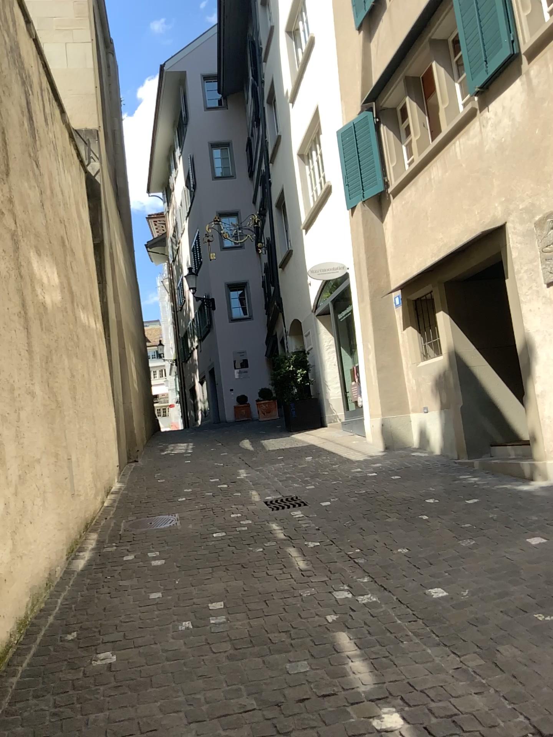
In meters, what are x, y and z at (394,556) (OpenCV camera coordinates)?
(0.80, 1.30, 4.22)

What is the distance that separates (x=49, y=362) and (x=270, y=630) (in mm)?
2675

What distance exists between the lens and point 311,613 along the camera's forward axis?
3.40 meters

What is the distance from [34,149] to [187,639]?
3825 mm

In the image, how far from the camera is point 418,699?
2.51 meters

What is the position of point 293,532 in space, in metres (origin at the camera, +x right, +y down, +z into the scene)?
(0.13, 1.35, 4.99)

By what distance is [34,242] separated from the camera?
4.65m

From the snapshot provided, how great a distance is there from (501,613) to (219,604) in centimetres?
156

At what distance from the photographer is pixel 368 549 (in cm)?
440

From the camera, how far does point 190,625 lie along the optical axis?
3328mm

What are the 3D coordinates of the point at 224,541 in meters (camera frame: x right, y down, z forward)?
(-0.42, 1.38, 4.86)

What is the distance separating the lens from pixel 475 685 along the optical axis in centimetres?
258

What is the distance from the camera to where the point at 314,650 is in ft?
9.72

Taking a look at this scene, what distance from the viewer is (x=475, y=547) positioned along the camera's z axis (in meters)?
4.18

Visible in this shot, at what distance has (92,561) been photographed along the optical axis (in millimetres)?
4516

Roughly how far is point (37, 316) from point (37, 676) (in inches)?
98.0
